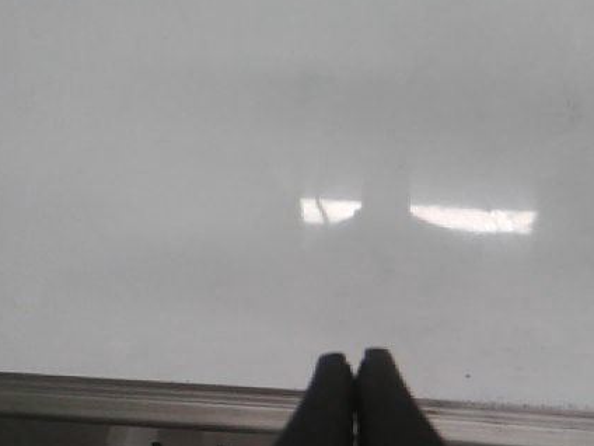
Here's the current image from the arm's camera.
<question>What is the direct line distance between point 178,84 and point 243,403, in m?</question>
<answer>approximately 0.14 m</answer>
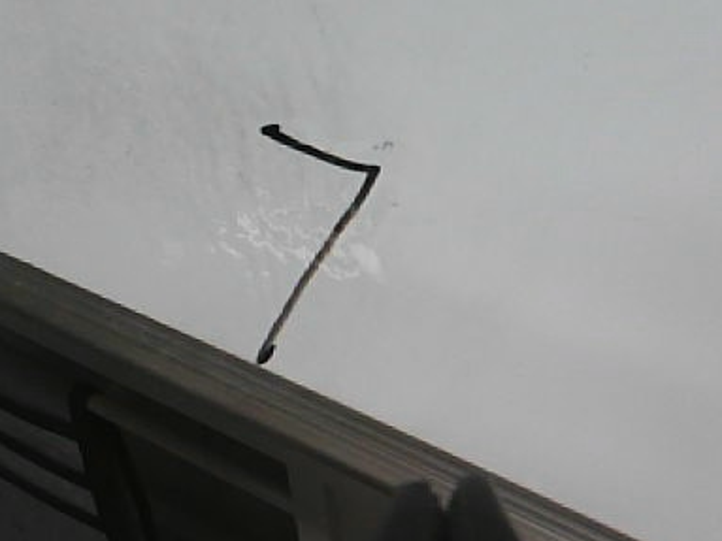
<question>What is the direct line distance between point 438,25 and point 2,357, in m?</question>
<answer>approximately 0.34 m</answer>
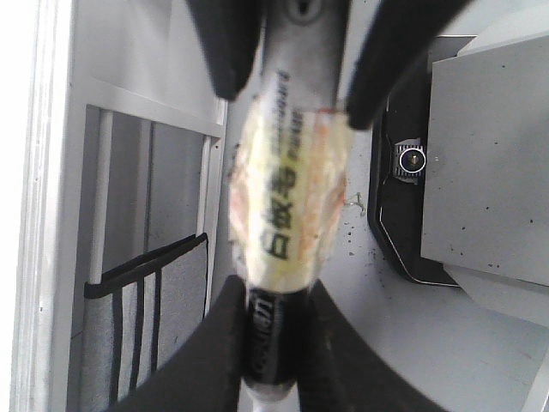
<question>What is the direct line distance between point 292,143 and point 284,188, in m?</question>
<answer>approximately 0.01 m</answer>
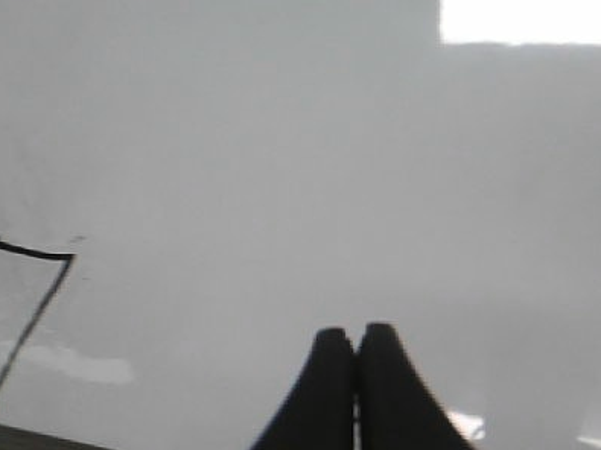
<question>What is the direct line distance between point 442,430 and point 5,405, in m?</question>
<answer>approximately 0.32 m</answer>
